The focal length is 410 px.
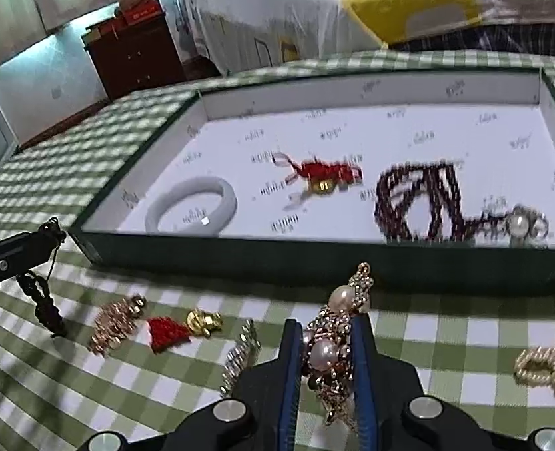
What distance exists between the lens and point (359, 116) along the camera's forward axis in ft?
1.120

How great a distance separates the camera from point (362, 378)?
0.087 meters

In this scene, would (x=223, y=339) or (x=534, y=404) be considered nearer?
(x=534, y=404)

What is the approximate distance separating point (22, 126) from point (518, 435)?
291.2 cm

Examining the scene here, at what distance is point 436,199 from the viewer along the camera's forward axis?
22.2 cm

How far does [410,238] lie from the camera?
21.4 centimetres

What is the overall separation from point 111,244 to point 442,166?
0.213m

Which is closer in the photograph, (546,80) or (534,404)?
(534,404)

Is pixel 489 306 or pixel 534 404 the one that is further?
pixel 489 306

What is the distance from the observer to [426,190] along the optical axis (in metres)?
0.244

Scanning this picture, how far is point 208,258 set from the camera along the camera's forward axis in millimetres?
226

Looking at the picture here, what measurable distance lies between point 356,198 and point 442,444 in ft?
0.681

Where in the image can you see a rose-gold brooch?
[114,324]

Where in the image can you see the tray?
[346, 264]

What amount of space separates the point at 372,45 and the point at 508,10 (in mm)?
274

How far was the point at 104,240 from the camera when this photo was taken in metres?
0.253

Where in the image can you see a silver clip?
(237, 360)

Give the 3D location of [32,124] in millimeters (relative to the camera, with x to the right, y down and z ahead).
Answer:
(-1645, -665, 2304)

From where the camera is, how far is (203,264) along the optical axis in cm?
23.2

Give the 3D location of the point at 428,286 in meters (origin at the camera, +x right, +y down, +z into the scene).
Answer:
(0.073, 0.030, 0.186)
